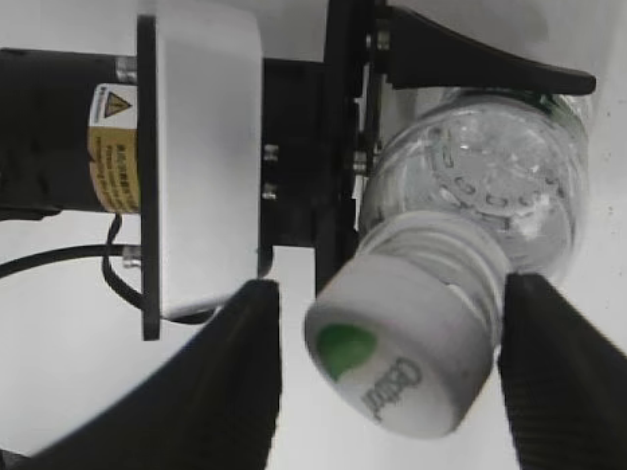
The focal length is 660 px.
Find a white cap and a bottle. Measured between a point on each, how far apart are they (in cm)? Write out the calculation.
White cap: at (398, 343), depth ~ 10.6 cm
Bottle: at (376, 320), depth ~ 10.7 cm
Difference in the image plane ~ 0.5 cm
Depth difference = 10.7 - 10.6 = 0.1 cm
Distance = sqrt(difference in the image plane**2 + depth difference**2) = sqrt(0.5**2 + 0.1**2) = 0.5 cm
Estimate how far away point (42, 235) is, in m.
0.369
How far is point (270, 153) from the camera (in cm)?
20.4
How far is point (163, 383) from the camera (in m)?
0.083
